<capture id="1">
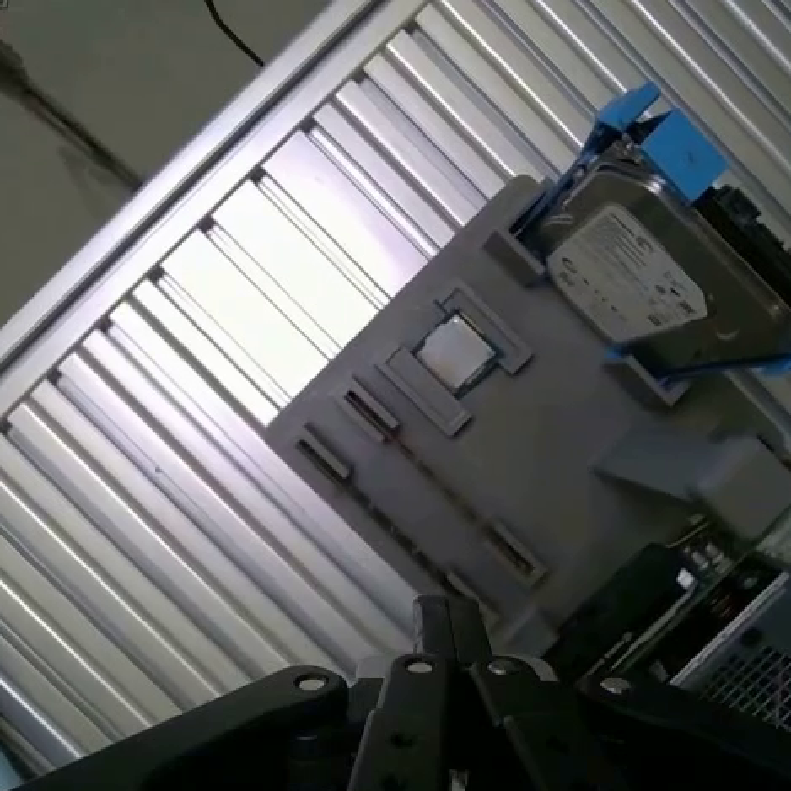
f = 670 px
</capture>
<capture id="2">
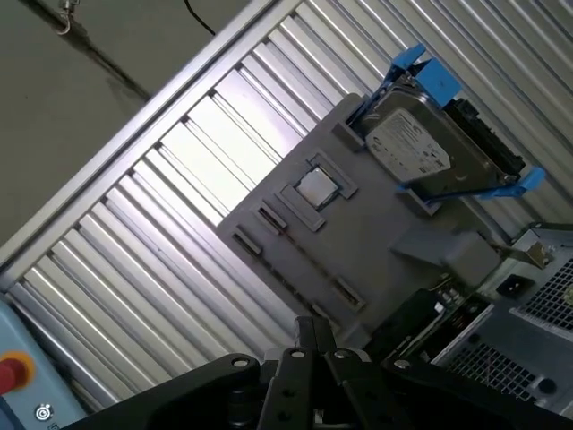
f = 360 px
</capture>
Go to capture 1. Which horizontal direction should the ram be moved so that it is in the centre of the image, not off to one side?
Left.
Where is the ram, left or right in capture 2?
Right.
